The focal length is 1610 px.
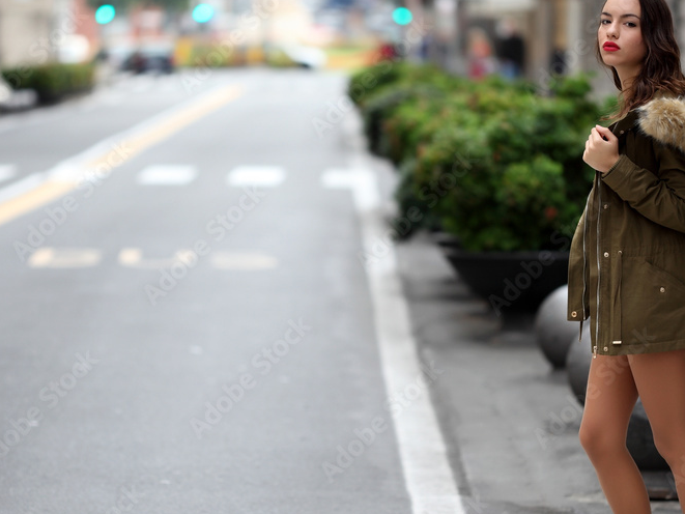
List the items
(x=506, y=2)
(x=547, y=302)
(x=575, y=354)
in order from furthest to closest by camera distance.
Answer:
(x=506, y=2) > (x=547, y=302) > (x=575, y=354)

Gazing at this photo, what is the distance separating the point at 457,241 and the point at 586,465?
4295 millimetres

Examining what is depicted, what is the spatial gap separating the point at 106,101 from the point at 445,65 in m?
20.8

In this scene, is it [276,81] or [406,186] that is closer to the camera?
[406,186]

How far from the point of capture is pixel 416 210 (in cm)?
1466

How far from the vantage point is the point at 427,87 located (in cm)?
2243

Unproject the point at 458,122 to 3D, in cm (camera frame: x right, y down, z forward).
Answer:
(88, -102, 1232)

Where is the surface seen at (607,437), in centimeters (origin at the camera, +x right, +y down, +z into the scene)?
(80, 55, 488)

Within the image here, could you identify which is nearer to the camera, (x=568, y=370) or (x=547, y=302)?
(x=568, y=370)

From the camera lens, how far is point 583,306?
4.91 m

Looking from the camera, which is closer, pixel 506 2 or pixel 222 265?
pixel 222 265

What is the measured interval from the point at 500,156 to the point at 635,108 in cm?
632

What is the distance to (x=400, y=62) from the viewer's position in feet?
101

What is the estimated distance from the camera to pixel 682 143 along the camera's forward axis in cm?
463

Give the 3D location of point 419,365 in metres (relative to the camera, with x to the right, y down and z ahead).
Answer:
(0.47, 0.66, 9.85)

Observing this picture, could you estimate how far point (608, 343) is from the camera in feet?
15.6

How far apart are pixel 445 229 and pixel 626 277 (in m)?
6.67

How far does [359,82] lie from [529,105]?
19.6 m

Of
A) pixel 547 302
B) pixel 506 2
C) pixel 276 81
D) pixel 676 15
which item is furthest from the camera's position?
pixel 276 81

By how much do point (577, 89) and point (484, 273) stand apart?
4.90 ft

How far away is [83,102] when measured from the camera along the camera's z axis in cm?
4753

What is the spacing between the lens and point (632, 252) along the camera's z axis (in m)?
4.76

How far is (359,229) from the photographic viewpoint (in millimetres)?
17096
